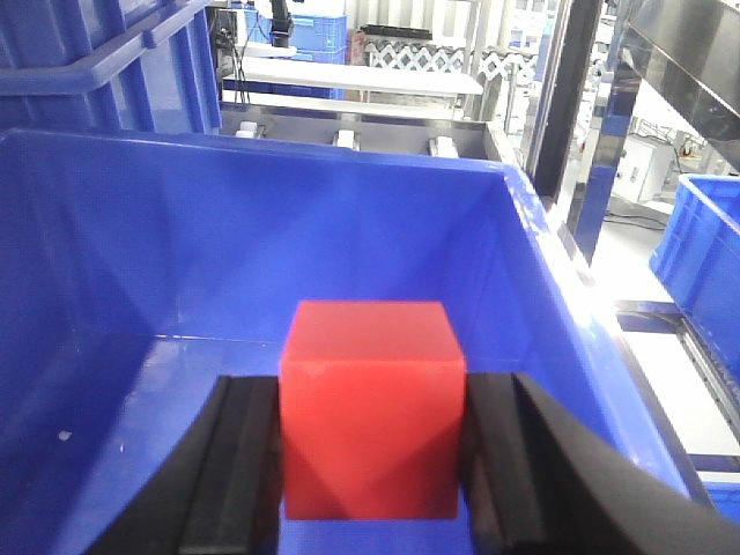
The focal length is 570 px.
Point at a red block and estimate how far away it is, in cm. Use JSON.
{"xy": [374, 370], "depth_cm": 10.1}
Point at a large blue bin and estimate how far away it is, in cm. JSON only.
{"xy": [160, 254], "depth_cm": 42.2}
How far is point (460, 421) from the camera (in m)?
0.105
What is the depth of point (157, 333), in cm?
46.0
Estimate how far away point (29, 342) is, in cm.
40.2
